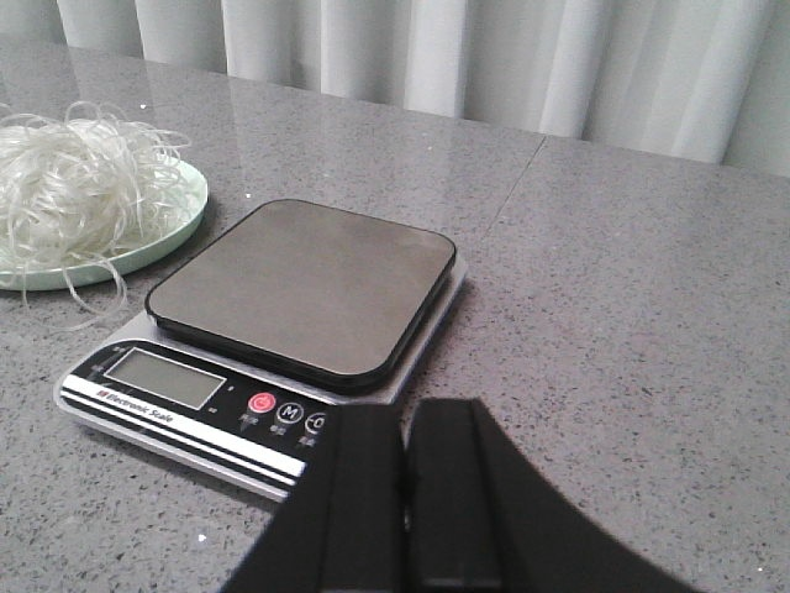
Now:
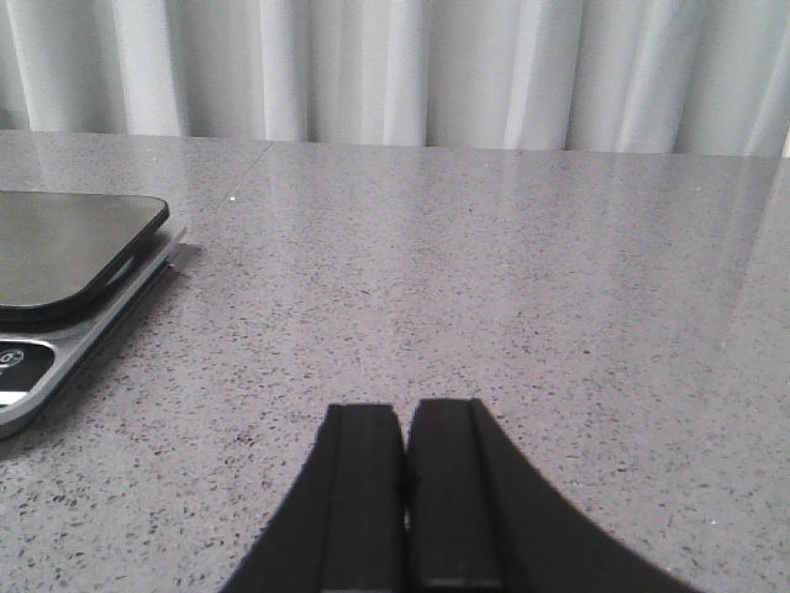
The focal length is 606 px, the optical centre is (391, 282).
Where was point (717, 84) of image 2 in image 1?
out of view
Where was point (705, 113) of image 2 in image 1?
out of view
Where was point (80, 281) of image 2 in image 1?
[385, 348]
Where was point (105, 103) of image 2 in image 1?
[388, 73]
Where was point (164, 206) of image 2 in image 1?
[453, 252]
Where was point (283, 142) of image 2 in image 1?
[556, 138]
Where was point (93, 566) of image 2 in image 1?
out of view
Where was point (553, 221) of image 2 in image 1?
out of view
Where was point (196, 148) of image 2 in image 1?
[468, 137]
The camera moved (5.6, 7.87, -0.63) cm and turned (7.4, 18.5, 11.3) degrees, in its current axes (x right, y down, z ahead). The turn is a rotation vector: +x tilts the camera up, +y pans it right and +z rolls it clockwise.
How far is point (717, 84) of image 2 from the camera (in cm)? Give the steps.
Match in image 1: out of view, so can't triangulate
Estimated depth ≈ 66.4 cm
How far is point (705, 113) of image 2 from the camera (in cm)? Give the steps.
Match in image 1: out of view, so can't triangulate
Estimated depth ≈ 67.9 cm
